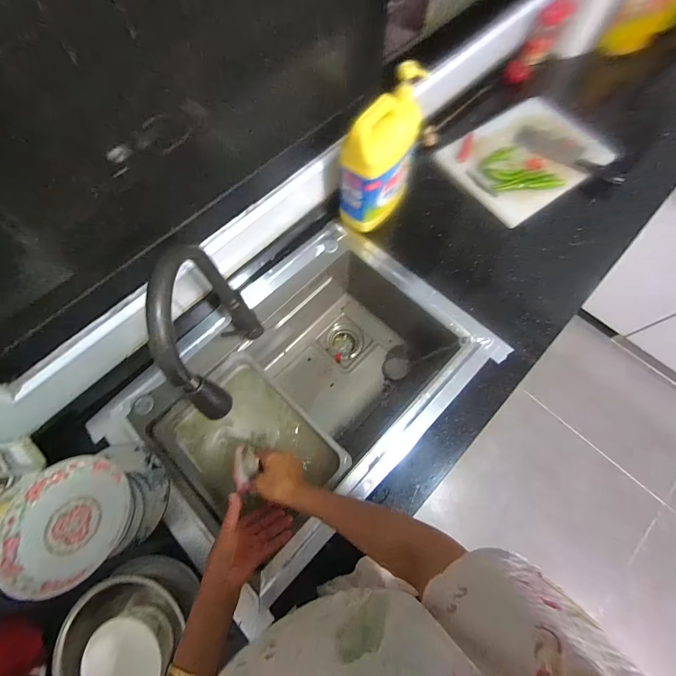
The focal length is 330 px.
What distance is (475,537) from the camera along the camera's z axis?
4.471 feet

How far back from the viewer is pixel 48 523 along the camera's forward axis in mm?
484

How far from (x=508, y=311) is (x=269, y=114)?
2.474 feet

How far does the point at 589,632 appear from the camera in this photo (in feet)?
0.62

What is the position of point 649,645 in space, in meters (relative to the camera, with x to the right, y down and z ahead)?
(1.122, 1.106, 1.176)

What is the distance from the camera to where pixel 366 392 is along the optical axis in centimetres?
89.2

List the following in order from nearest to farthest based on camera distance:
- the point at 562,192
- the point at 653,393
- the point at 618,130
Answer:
the point at 562,192, the point at 618,130, the point at 653,393

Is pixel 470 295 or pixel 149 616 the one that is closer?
pixel 149 616

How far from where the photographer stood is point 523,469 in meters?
1.44

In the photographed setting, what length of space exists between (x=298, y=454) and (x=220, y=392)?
24.5 cm

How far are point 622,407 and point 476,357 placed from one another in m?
1.44

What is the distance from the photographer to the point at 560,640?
17.3 cm

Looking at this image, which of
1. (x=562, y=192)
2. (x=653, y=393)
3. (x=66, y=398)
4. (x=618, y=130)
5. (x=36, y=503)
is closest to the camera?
(x=36, y=503)

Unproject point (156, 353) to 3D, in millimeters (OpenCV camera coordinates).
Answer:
(-216, 18, 388)

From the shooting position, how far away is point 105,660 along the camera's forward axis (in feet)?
1.60

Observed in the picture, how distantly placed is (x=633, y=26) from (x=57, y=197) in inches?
61.79

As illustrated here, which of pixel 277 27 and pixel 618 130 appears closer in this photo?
pixel 277 27

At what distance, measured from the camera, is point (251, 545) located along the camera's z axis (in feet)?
1.65

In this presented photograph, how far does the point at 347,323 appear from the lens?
96.9cm

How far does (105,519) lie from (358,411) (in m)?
0.56

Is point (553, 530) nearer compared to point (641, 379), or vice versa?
point (553, 530)

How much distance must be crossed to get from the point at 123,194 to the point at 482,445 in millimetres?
1550

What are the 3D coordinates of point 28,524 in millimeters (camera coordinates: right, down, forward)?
(-453, 272, 477)
